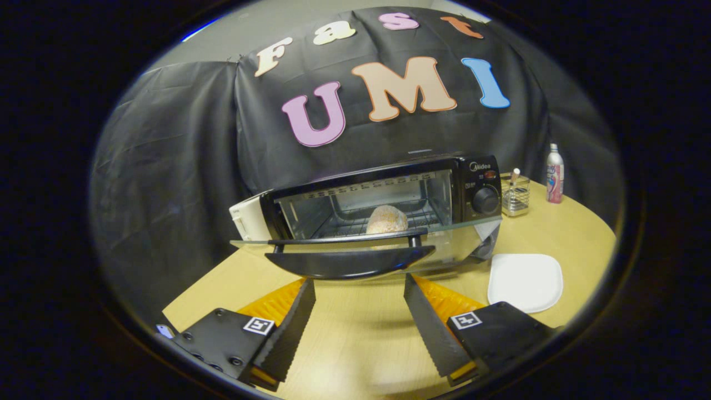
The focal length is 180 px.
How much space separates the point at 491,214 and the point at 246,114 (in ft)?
3.618

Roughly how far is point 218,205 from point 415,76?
1.055m

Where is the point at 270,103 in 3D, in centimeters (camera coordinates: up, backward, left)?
(59.1, -67.7, 44.0)

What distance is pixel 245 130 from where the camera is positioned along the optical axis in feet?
2.407

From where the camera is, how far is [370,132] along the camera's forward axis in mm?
644

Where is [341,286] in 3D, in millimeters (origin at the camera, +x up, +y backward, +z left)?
(-158, -289, 31)

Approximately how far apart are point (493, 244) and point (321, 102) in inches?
31.28

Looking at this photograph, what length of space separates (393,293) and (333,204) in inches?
11.52

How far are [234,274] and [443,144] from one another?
0.847 meters

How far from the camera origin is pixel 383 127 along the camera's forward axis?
0.625m

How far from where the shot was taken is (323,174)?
76.8 cm

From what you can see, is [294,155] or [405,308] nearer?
[405,308]

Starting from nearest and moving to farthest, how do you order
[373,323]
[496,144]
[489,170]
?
[489,170]
[373,323]
[496,144]

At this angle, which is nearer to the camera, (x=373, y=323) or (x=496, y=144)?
(x=373, y=323)

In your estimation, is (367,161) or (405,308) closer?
(405,308)

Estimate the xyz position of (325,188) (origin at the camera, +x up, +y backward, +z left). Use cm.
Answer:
(2.8, -23.0, 4.4)

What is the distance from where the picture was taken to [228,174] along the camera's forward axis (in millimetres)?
720

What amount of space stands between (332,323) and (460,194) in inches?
10.36

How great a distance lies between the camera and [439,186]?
0.271m

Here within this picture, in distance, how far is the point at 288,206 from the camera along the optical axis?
0.921 ft

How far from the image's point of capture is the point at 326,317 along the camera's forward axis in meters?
0.221

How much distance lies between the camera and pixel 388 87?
0.541m

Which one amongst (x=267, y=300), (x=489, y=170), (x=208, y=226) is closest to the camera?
(x=267, y=300)
